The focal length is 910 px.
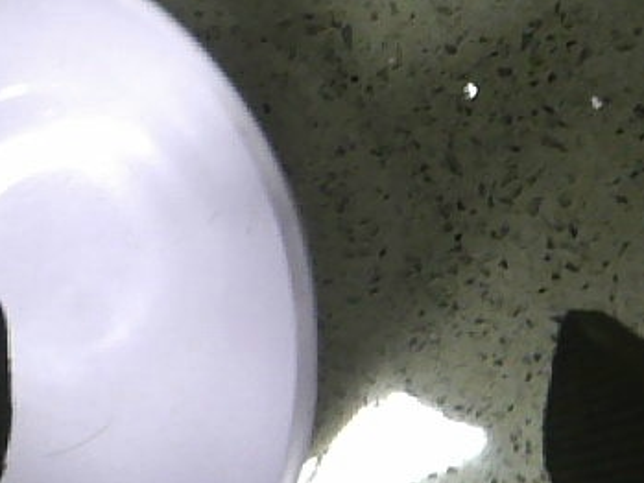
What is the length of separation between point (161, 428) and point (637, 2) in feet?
0.418

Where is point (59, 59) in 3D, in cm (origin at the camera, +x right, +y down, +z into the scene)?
(-5.2, -3.6, 17.7)

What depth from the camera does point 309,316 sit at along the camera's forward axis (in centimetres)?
15.3

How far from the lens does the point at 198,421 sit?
7.34 inches

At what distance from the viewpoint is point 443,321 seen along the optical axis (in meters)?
0.188

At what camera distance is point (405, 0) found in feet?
0.602

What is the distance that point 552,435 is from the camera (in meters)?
0.118

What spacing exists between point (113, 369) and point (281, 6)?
8.6 centimetres

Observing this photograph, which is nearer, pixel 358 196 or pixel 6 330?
pixel 6 330

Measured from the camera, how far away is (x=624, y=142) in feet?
0.585

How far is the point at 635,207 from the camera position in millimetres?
179

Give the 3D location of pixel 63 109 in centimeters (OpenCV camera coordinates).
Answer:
(-5.5, -2.8, 19.0)

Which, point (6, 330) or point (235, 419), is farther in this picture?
point (235, 419)

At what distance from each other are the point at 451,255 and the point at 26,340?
0.304 ft

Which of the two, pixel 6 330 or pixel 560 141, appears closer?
pixel 6 330

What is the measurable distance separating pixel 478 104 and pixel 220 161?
5.3cm

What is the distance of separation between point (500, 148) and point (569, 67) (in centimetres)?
2.1

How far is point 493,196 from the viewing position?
0.184 metres

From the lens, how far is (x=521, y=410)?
18.6 centimetres

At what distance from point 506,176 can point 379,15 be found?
1.64 inches

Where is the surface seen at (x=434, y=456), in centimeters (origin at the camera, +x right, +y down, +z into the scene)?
(2.3, 4.3, 19.1)
